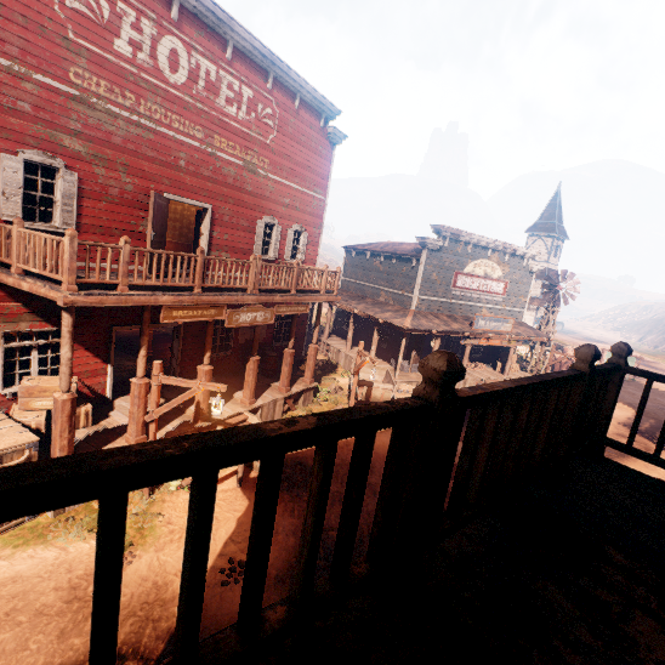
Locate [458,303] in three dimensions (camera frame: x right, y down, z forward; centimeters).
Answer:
(741, -166, 2241)

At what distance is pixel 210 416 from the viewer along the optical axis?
12.0 m

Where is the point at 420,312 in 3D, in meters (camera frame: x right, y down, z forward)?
(4.83, -1.08, 20.89)

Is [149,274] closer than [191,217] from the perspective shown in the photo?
Yes

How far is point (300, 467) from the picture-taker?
11.8 meters

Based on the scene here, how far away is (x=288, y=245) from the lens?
57.1 feet

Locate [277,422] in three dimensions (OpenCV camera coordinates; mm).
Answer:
(-159, 265, 1147)

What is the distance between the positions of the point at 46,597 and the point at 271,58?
15.9 metres

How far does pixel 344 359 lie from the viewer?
75.7 feet

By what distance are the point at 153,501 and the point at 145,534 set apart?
1.08m

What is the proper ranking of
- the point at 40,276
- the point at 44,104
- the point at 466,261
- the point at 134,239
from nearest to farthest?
the point at 40,276 → the point at 44,104 → the point at 134,239 → the point at 466,261

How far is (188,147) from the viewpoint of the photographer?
12.3 metres

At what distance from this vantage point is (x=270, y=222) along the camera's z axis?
16.1 meters

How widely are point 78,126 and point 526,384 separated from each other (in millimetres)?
11670

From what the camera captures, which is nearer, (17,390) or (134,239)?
(17,390)

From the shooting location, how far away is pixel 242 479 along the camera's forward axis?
10.4 m

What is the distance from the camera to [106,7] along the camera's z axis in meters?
9.58

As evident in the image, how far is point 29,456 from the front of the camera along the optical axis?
8.09 meters

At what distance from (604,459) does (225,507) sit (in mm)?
8472

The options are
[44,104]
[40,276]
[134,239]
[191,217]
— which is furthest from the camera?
[191,217]

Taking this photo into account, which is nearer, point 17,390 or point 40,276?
point 40,276

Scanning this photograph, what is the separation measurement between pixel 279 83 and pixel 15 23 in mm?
8464

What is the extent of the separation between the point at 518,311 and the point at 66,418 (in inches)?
984
